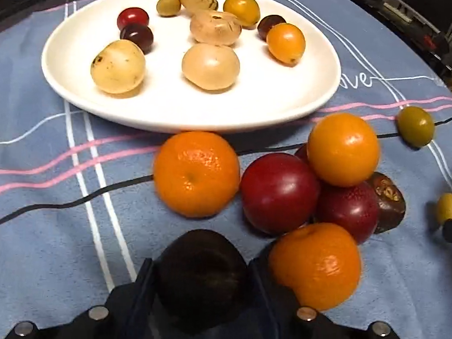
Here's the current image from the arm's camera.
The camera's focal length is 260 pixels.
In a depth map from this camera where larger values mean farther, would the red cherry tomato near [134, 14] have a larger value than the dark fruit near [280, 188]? Yes.
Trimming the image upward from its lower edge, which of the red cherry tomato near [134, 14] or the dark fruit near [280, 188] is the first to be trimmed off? The dark fruit.
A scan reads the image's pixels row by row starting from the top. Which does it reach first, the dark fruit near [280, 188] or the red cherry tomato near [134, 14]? The red cherry tomato.
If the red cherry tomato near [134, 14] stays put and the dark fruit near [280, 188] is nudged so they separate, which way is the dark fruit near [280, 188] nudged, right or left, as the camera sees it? Right.
